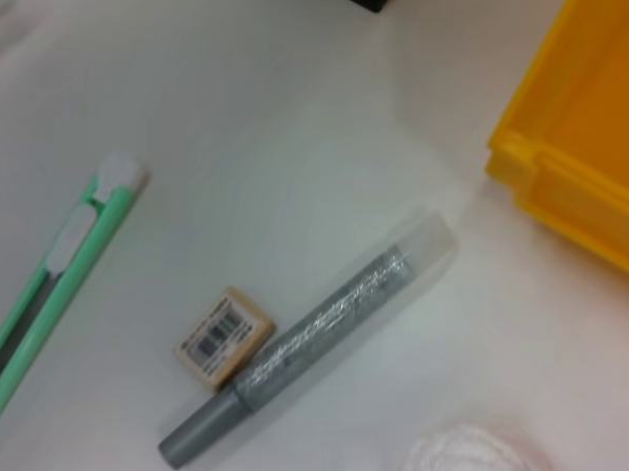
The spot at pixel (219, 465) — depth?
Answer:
22.7 cm
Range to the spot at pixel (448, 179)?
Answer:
25.2 cm
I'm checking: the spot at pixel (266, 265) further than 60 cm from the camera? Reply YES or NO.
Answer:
NO
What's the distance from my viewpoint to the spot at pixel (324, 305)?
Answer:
23.5 cm
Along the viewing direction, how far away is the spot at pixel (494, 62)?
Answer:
26.7 cm
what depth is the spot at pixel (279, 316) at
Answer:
24.1 cm
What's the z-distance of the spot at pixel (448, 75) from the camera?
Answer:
26.7 cm
